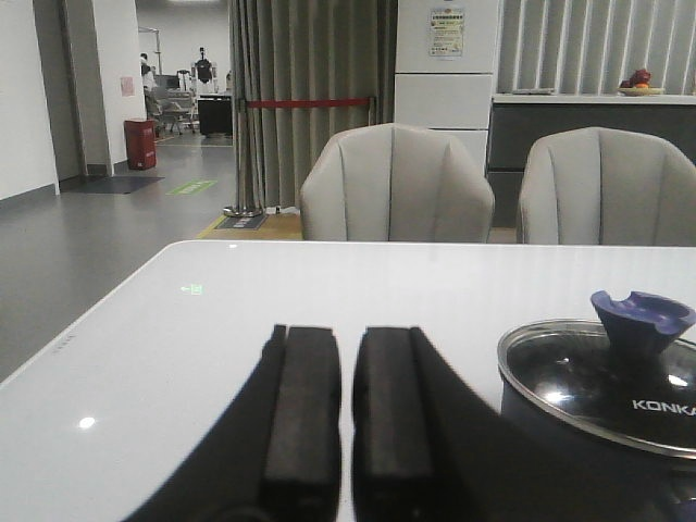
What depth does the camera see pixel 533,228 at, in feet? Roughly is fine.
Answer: 4 feet
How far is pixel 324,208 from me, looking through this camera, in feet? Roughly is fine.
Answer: 4 feet
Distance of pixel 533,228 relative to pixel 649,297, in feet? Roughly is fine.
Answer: 3 feet
